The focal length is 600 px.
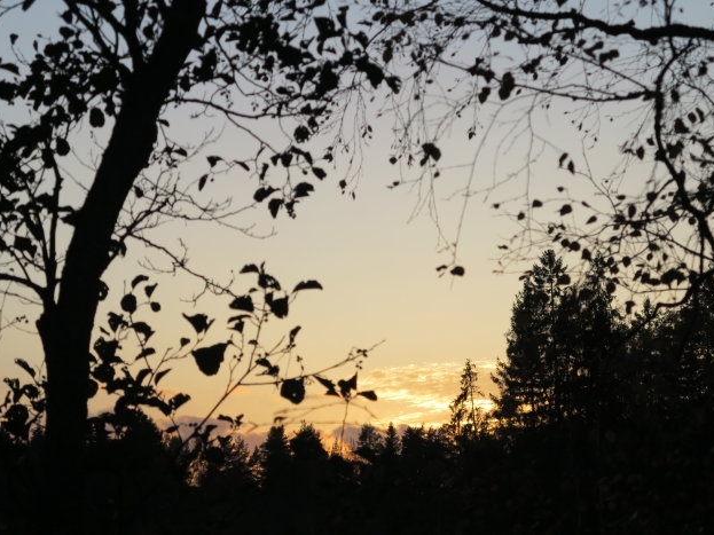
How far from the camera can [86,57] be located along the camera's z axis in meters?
5.05

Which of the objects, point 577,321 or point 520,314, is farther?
point 577,321

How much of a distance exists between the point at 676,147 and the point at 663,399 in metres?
3.25

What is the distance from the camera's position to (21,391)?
5.16 metres

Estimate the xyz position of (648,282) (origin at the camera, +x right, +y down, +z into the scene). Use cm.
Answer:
(348, 18, 710)

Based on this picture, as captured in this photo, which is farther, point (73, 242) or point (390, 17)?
point (390, 17)

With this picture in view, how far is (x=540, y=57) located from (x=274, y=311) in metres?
4.20

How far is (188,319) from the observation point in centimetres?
340

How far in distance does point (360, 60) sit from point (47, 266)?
262cm

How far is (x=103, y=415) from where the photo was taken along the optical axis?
4.07 meters

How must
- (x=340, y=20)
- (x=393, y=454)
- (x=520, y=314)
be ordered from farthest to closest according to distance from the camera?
(x=520, y=314)
(x=340, y=20)
(x=393, y=454)

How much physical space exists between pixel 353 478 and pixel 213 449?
3.73ft

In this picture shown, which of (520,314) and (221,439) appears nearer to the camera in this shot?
(221,439)

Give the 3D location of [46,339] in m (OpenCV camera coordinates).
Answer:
(-1.90, 0.44, 3.66)

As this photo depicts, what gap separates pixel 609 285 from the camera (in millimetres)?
7067

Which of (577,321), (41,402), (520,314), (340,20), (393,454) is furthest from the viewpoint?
(577,321)

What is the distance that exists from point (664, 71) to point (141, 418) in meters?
5.58

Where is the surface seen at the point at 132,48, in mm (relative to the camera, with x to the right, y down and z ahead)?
(-1687, -1644, 4485)

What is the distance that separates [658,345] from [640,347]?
33.6 inches

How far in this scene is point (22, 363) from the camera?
4512 millimetres

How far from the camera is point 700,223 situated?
5.34 meters

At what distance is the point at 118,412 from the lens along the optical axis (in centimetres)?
416

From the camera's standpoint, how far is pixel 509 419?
4488cm
